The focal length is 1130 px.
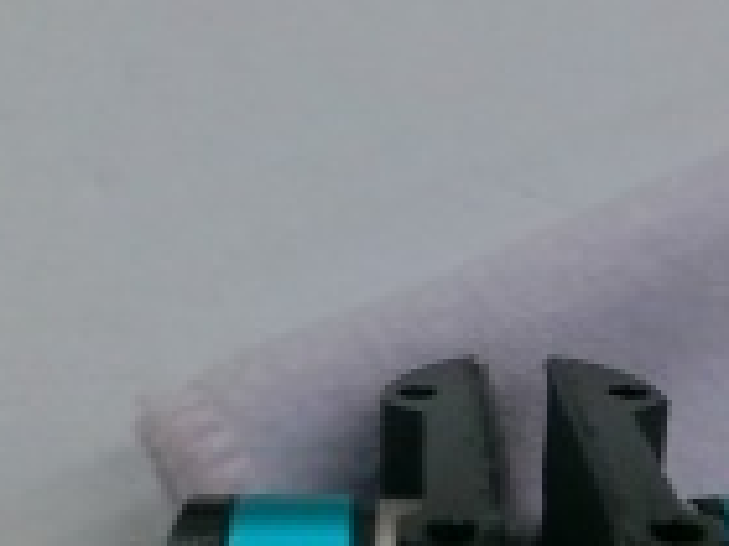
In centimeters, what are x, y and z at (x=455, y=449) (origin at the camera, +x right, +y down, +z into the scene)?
(0.7, 1.4, 8.6)

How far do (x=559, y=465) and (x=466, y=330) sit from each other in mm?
24

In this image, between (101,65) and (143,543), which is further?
(101,65)

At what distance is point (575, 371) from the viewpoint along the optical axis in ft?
0.320

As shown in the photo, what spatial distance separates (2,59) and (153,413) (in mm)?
61

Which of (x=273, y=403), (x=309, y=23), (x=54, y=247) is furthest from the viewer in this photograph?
(x=309, y=23)

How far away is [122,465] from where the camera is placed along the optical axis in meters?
0.116

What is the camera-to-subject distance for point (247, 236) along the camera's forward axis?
13.6 centimetres

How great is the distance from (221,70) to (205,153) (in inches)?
0.60

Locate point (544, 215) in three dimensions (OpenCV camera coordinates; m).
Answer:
(0.022, -0.007, 0.138)

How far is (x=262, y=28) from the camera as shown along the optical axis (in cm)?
16.0

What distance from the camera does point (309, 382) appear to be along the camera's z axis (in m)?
0.105

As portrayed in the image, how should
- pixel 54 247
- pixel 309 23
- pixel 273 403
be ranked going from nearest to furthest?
pixel 273 403 → pixel 54 247 → pixel 309 23

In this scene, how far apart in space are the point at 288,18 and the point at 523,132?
0.037 meters

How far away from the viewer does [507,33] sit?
0.528 ft

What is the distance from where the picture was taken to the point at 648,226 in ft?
0.412

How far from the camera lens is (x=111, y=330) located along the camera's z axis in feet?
0.418

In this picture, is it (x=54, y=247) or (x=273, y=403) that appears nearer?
(x=273, y=403)

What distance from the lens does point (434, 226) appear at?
0.454 ft

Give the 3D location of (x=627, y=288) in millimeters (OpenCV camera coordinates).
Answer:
(27, 2, 117)

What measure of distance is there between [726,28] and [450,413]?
0.096 m

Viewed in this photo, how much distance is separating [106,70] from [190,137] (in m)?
0.017

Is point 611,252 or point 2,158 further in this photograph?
point 2,158
